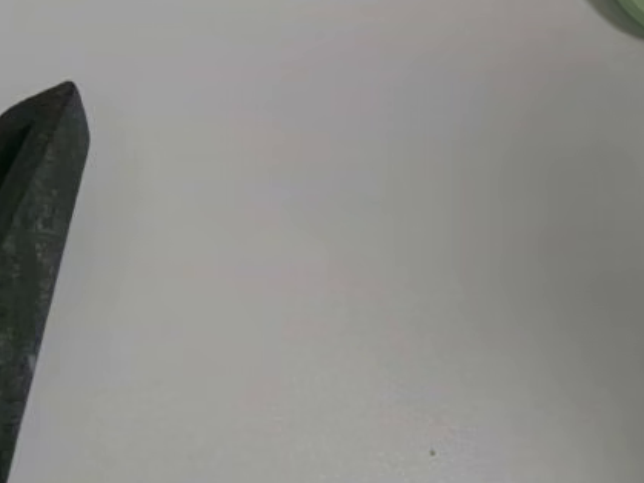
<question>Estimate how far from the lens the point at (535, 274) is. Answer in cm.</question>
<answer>32.5 cm.</answer>
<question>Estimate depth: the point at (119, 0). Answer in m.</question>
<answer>0.322 m.</answer>
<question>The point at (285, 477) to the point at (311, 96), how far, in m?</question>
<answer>0.120 m.</answer>
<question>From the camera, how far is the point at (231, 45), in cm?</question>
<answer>32.4 cm.</answer>
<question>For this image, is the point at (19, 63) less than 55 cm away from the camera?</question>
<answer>Yes.</answer>
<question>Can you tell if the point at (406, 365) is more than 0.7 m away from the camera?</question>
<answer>No.</answer>
